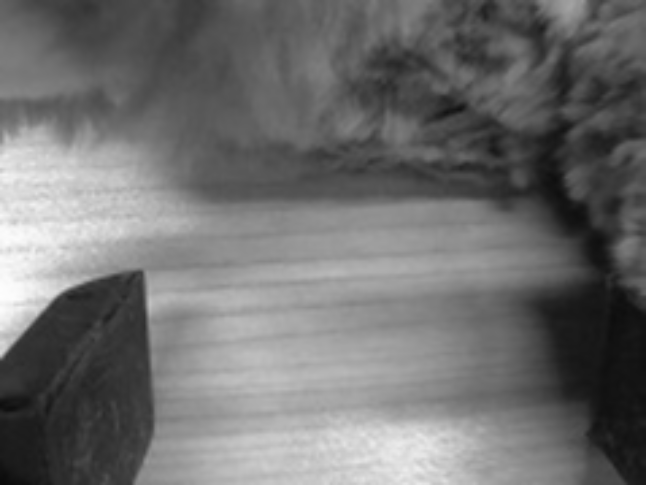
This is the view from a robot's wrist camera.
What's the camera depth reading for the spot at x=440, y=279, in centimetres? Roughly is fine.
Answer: 12 cm
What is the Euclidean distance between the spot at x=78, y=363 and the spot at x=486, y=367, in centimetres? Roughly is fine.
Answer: 7 cm
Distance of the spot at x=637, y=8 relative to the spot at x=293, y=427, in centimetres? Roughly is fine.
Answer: 7 cm
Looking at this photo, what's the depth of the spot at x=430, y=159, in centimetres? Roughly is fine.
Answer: 11 cm
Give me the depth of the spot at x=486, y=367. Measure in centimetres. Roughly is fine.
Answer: 12 cm
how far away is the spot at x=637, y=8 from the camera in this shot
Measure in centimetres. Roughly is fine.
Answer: 9 cm
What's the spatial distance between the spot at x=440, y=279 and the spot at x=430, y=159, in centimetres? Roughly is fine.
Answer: 2 cm
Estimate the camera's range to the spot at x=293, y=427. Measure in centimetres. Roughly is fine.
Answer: 11 cm
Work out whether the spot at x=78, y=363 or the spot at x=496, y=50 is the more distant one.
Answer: the spot at x=496, y=50
